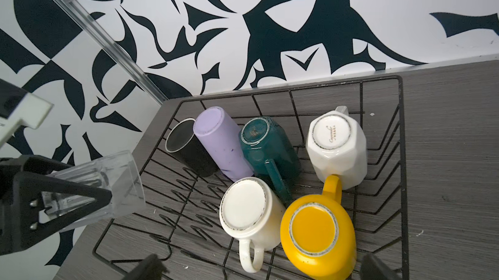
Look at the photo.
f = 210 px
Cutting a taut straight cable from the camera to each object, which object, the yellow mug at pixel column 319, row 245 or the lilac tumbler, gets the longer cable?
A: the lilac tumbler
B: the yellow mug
A
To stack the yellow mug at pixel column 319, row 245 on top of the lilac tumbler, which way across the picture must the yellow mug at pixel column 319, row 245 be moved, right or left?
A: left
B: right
A
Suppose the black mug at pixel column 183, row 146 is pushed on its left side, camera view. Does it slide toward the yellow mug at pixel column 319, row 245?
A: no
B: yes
B
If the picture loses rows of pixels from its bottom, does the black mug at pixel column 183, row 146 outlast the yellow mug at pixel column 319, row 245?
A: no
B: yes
B
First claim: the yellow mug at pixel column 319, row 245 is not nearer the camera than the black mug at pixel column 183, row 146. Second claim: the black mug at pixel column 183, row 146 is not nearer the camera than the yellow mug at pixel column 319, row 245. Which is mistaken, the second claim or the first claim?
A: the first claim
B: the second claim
A
